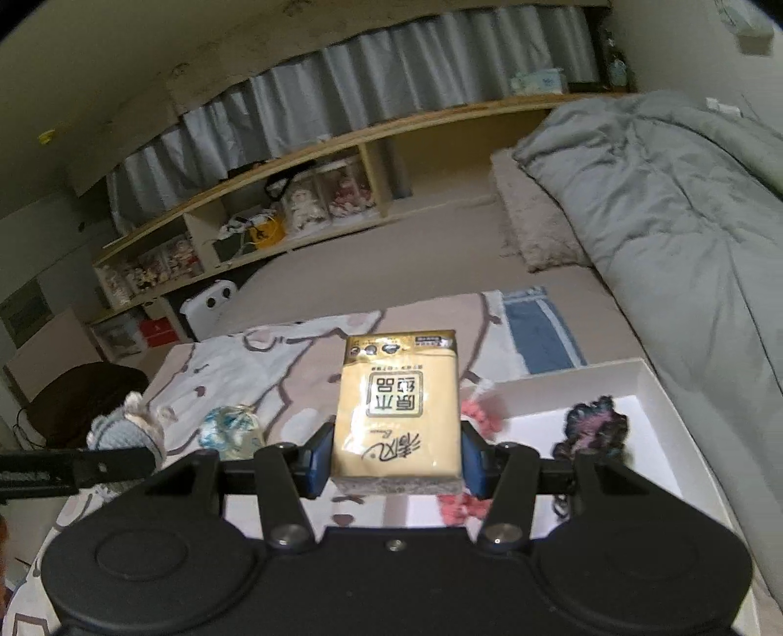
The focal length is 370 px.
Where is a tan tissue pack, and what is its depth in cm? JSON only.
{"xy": [398, 411], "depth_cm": 13.5}
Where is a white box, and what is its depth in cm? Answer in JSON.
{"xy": [534, 405], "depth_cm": 37.0}
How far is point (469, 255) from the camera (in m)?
0.810
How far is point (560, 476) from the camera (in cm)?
8.5
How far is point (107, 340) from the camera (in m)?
1.510
